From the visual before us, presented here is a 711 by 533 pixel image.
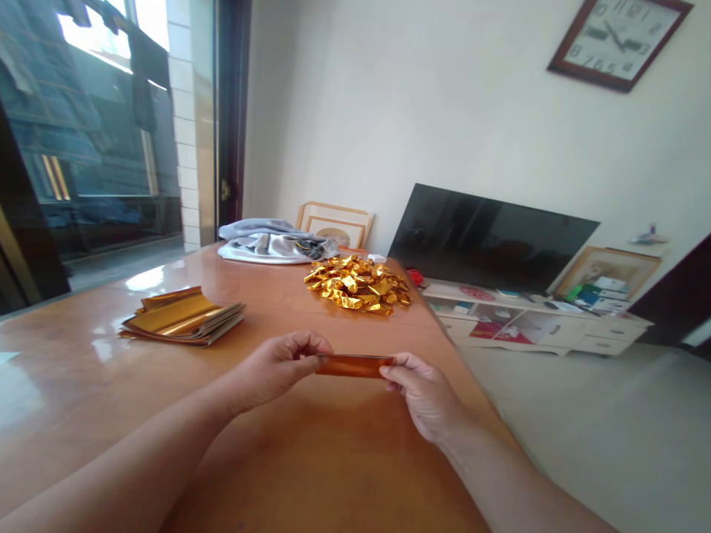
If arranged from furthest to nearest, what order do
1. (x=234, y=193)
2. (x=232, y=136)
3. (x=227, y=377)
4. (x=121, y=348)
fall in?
1. (x=234, y=193)
2. (x=232, y=136)
3. (x=121, y=348)
4. (x=227, y=377)

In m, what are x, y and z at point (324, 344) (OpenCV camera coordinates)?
(-0.040, 0.136, 0.308)

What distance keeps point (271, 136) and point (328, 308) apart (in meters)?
1.520

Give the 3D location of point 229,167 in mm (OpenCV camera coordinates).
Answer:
(-639, -669, 1264)

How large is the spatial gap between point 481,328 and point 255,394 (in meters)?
1.958

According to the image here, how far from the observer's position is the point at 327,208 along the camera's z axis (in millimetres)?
1615

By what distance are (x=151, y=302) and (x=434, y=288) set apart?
144.3cm

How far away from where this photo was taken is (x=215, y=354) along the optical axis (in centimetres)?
39.3

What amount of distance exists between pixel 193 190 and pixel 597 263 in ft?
9.545

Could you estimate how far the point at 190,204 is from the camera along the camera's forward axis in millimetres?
1392

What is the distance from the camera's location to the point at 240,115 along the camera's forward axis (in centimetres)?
115.9

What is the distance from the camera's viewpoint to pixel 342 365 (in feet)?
1.076

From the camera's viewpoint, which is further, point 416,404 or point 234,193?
point 234,193

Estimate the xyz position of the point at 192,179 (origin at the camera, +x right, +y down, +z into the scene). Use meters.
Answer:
(-0.851, -0.605, 1.304)

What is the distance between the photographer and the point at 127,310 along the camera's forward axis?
0.478 metres

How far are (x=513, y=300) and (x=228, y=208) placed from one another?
6.639ft

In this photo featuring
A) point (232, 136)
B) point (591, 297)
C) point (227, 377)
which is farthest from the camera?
point (591, 297)

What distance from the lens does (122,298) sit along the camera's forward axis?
0.515 metres

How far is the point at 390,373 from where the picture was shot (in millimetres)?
296

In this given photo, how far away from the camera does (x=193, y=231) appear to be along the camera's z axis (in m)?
1.478

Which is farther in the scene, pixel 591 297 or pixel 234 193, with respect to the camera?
pixel 591 297

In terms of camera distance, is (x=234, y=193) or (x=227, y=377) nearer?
(x=227, y=377)

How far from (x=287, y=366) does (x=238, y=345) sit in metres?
0.211
